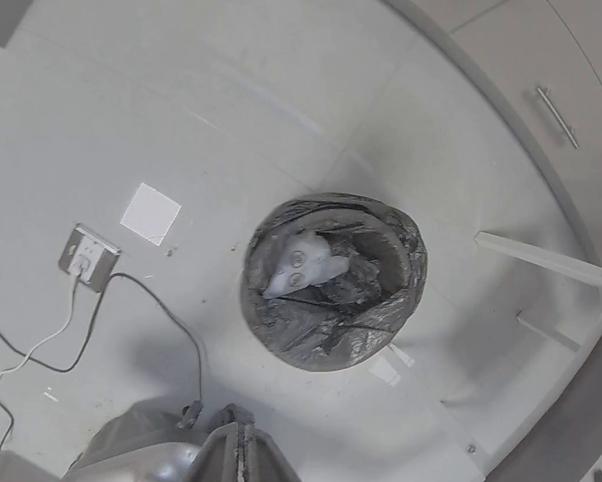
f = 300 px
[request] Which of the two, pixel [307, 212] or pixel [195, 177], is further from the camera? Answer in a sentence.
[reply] Pixel [195, 177] lies farther out.
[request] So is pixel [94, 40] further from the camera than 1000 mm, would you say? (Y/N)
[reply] N
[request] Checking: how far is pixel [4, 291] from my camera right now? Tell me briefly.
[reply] Roughly 484 mm from the viewpoint.
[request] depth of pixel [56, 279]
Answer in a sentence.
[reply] It's 517 mm away.
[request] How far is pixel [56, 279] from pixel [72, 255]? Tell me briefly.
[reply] Somewhere around 74 mm.
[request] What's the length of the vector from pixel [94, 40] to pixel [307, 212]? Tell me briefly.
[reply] Around 571 mm, point to point.
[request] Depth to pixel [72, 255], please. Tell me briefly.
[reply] Close to 519 mm.
